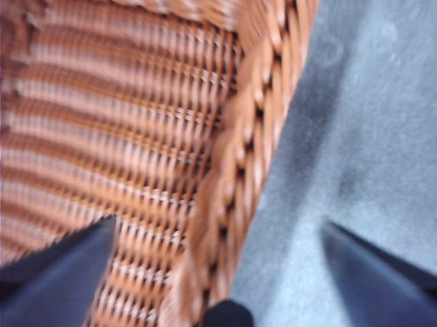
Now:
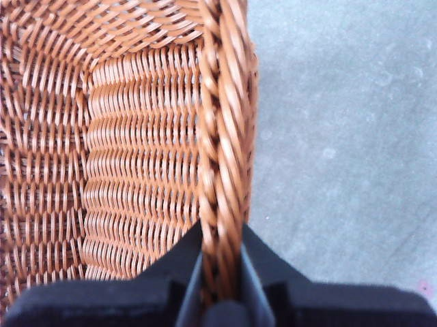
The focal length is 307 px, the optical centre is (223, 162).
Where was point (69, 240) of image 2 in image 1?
out of view
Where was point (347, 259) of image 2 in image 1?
out of view
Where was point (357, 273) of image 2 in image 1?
out of view
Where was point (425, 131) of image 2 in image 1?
[409, 145]
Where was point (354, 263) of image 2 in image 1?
out of view
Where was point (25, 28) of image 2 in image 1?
out of view
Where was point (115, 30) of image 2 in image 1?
out of view
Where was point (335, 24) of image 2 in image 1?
out of view
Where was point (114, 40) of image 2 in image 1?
out of view
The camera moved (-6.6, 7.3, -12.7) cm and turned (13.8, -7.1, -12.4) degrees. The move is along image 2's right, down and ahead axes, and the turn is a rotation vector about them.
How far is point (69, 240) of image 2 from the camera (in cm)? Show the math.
Same point in image 1: out of view, so can't triangulate
Estimated depth: about 24.2 cm
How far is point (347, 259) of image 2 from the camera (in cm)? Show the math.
Same point in image 1: out of view, so can't triangulate
Estimated depth: about 25.3 cm
